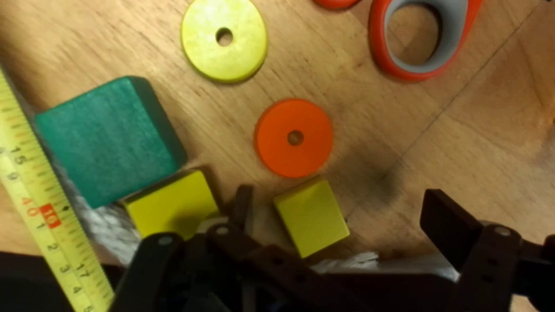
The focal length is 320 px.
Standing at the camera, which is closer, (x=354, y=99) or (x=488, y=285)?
(x=488, y=285)

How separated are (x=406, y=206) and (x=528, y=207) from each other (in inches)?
2.99

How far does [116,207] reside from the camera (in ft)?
0.47

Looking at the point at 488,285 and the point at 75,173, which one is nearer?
the point at 488,285

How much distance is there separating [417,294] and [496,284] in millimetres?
20

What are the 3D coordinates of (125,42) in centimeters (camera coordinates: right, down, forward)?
(-6.6, -5.0, 13.7)

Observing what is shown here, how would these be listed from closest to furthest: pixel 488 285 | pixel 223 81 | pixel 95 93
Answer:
pixel 488 285
pixel 95 93
pixel 223 81

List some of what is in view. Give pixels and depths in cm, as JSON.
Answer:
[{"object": "measuring tape", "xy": [38, 199], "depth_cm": 12.0}, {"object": "bottom green block", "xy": [111, 143], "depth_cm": 11.8}, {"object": "orange disc", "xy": [295, 156], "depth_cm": 14.7}, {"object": "small yellow block", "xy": [312, 219], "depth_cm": 15.2}]

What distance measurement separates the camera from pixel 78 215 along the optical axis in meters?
0.14

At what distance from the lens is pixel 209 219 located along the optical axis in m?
0.14

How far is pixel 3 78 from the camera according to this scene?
115 millimetres

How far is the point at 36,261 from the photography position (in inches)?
5.81

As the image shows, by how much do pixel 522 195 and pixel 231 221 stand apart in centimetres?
16.8

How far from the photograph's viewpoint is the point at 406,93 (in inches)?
6.28

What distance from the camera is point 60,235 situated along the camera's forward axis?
0.12 metres

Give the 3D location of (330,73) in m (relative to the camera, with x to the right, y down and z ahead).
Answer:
(0.024, -0.040, 0.152)

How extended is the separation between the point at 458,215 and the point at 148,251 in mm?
118

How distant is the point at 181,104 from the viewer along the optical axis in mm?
146
